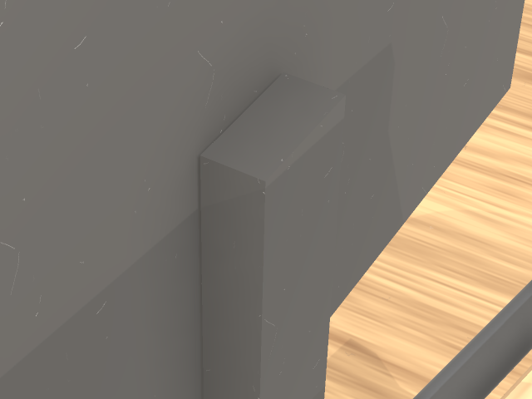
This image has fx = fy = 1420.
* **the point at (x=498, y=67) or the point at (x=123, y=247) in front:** The point at (x=123, y=247)
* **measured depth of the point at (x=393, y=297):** 818 mm
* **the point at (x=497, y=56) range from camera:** 747 mm
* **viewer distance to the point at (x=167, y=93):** 437 mm
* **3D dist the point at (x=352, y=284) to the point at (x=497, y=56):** 161 mm
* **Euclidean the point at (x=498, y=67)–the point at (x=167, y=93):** 357 mm
